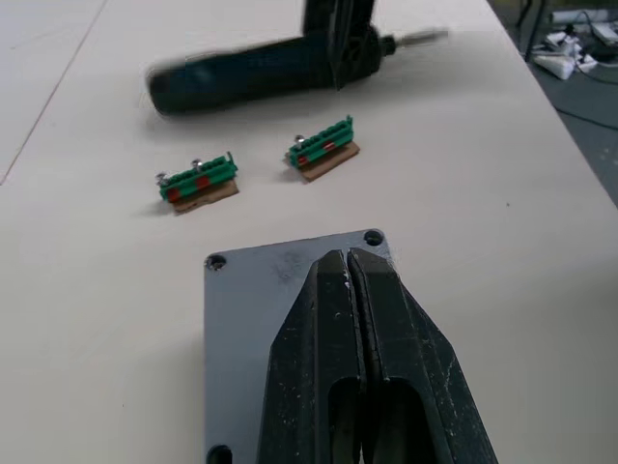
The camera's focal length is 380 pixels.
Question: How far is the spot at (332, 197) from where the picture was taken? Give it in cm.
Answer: about 23.8 cm

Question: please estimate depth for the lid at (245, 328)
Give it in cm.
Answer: about 13.0 cm

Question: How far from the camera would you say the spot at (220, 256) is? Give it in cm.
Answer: about 14.6 cm

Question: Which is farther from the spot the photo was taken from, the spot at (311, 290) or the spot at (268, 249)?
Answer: the spot at (268, 249)

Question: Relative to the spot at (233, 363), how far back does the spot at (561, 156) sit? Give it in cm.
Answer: about 12.0 cm

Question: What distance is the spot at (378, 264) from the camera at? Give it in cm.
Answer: about 8.0 cm

